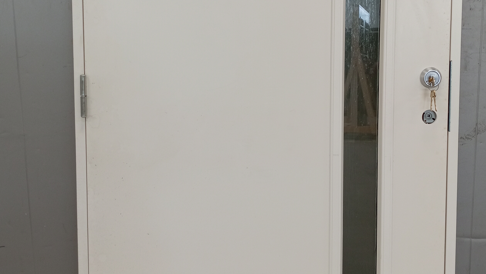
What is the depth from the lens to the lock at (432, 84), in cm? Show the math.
Opposite edges: (430, 67), (430, 123)
Real span parallel to the image plane: about 15.2 cm
Span in pixels = 123 - 67 = 56 px
Focal length: about 610 px
Distance = focal length * real span / span in pixels = 610 * 15.2 / 56 = 165.6 cm
